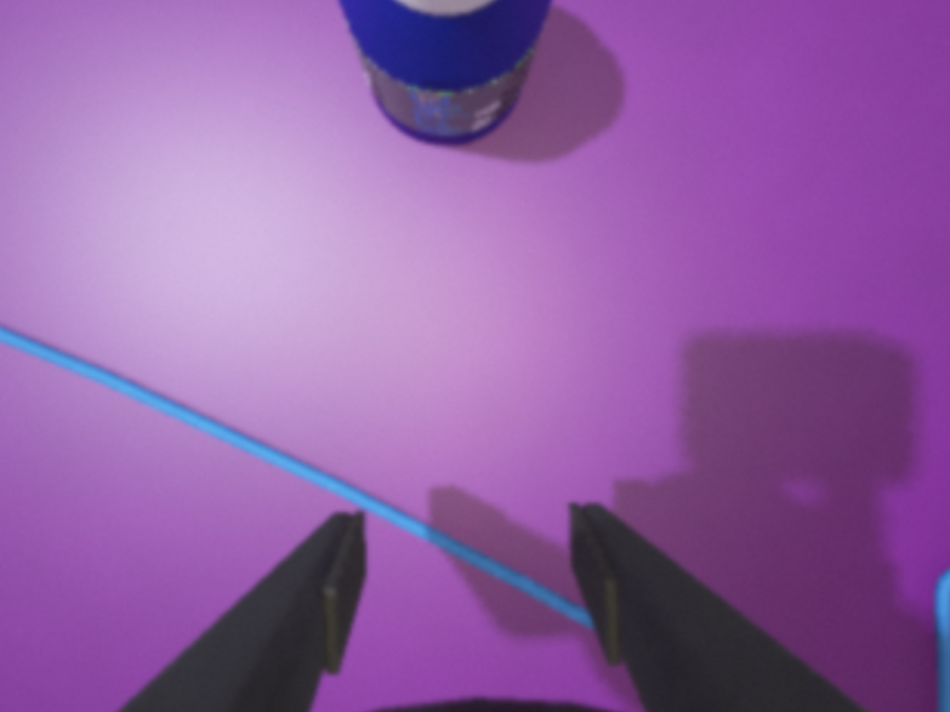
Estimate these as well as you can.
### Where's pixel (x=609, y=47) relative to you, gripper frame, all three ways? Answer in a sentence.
My fingers reach pixel (x=609, y=47) once I move 4.2 cm to the right, 12.0 cm up and 6.0 cm forward.

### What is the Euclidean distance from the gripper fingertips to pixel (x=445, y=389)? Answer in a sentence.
The gap between the jaw tips and pixel (x=445, y=389) is about 5.9 cm.

